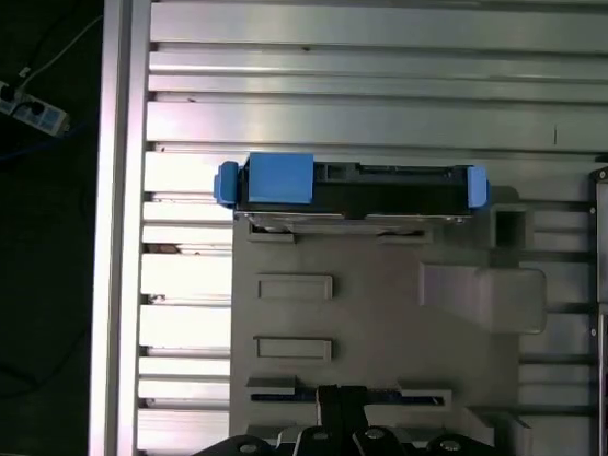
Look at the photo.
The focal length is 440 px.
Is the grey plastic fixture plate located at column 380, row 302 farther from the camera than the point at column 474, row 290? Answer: yes
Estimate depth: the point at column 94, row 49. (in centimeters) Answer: 119.1 centimeters
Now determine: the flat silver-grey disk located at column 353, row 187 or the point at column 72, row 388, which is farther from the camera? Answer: the point at column 72, row 388
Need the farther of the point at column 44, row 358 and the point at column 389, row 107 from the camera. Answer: the point at column 44, row 358
